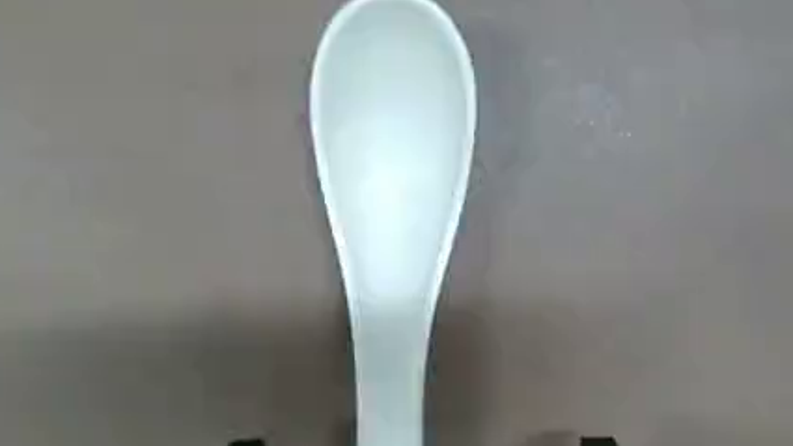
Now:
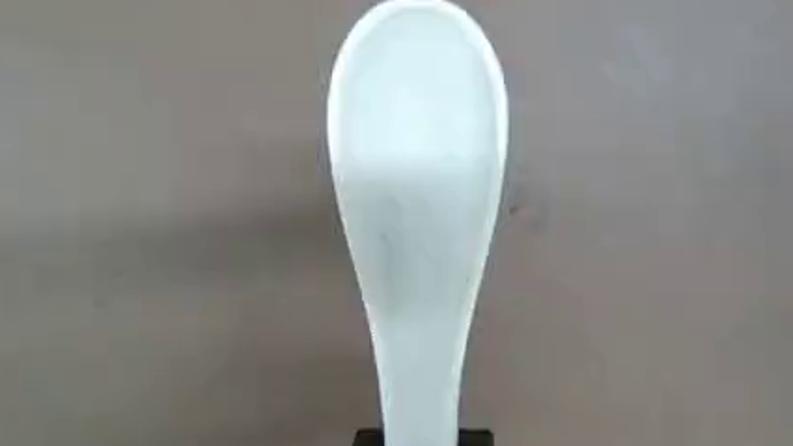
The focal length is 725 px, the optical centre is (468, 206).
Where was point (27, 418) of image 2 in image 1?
out of view
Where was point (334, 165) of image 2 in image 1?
moved
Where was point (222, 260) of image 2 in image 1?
out of view
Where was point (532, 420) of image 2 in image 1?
[79, 270]
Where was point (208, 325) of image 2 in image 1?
out of view
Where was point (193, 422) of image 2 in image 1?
out of view
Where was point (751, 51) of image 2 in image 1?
out of view
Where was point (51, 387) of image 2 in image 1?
out of view
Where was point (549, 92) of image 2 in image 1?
out of view
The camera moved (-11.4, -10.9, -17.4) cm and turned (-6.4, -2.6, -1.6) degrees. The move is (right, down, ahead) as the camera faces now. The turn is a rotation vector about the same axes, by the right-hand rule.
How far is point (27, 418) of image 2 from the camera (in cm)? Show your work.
In image 1: out of view, so can't triangulate
Depth ≈ 35.5 cm
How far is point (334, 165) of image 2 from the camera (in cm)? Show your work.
In image 1: it moved, so can't triangulate
Depth ≈ 14.5 cm
